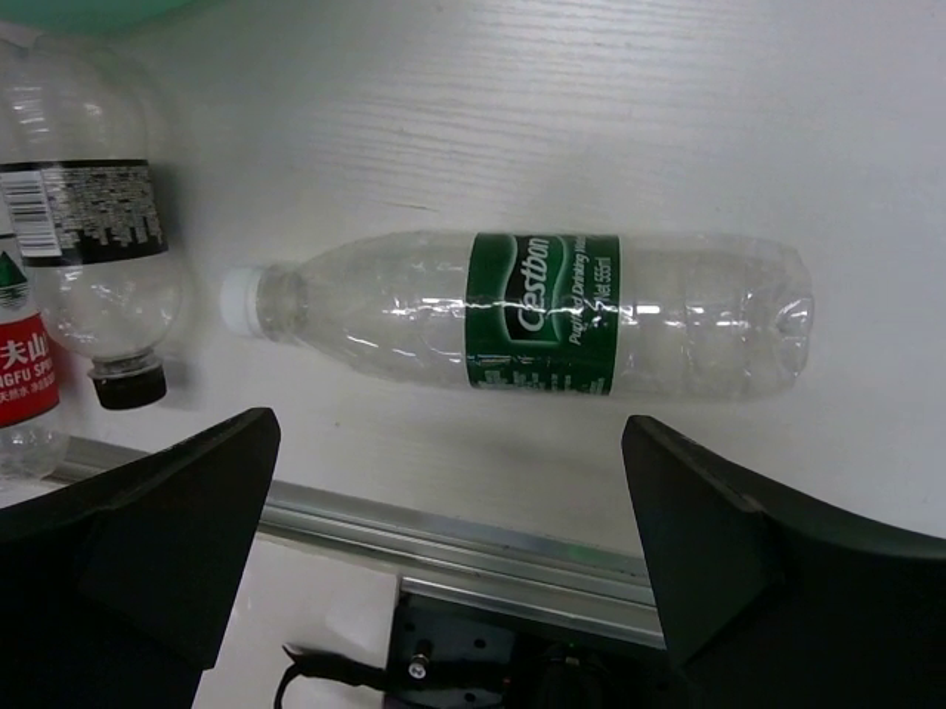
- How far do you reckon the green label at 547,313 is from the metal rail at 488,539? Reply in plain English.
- Roughly 155 millimetres.
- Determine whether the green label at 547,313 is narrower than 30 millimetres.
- no
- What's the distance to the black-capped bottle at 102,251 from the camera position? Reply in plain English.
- Roughly 241 millimetres.
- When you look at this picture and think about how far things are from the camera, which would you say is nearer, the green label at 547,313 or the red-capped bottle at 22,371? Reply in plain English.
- The green label.
